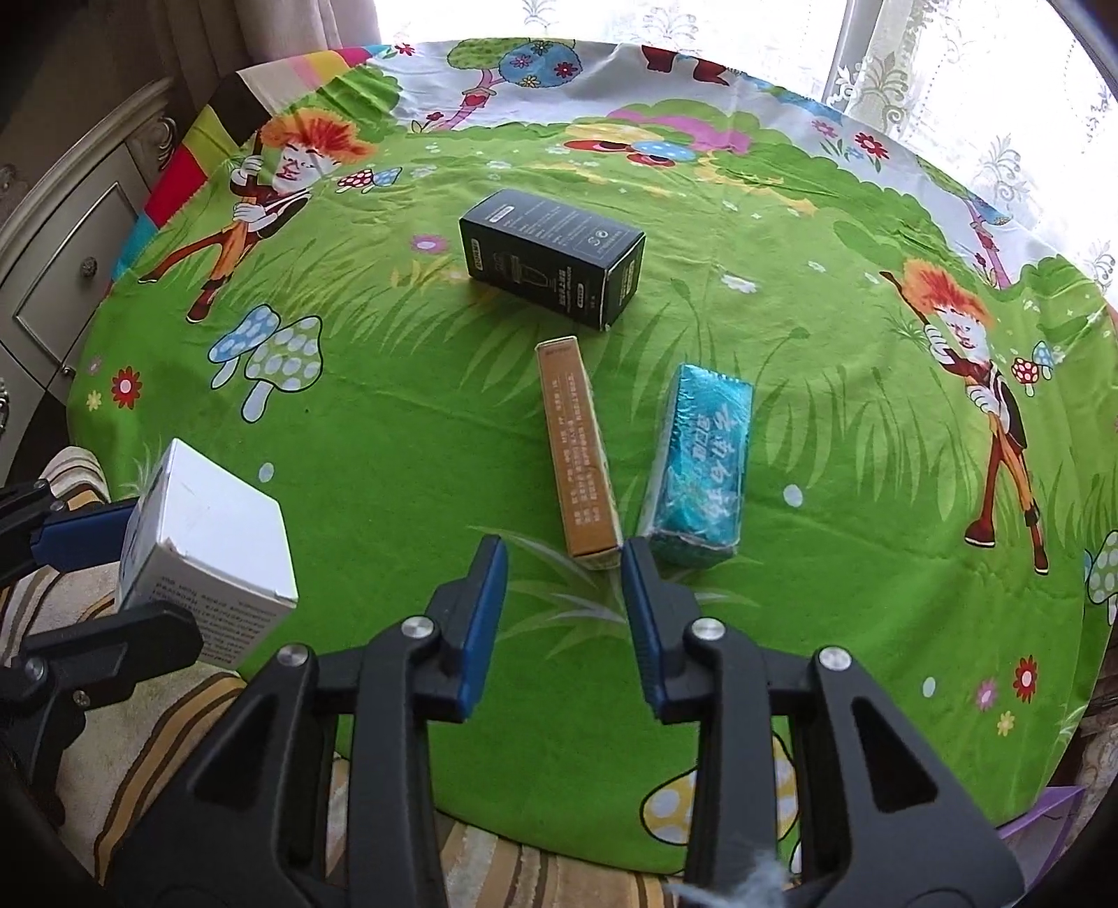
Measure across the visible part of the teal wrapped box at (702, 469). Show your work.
True size ≈ 3.1 cm
Endpoints: (655, 458), (744, 479)
Size in pixels = sqrt((744 - 655)^2 + (479 - 458)^2) = 91 px
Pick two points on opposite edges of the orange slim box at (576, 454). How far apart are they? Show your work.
True size ≈ 1.6 cm
Endpoints: (552, 459), (604, 450)
Size in pixels = sqrt((604 - 552)^2 + (459 - 450)^2) = 53 px
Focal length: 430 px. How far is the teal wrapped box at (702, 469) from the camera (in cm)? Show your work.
Distance = focal length * true size / size in pixels = 430 * 3.1 / 91 = 14.6 cm
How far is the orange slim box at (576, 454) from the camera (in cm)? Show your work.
Distance = focal length * true size / size in pixels = 430 * 1.6 / 53 = 13.0 cm
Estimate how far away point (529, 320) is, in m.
0.203
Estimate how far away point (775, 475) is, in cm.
16.4
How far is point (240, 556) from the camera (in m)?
0.075
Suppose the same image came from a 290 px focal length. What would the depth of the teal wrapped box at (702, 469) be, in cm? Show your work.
Distance = focal length * true size / size in pixels = 290 * 3.1 / 91 = 9.9 cm
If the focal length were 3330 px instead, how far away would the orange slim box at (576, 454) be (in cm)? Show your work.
Distance = focal length * true size / size in pixels = 3330 * 1.6 / 53 = 100.5 cm
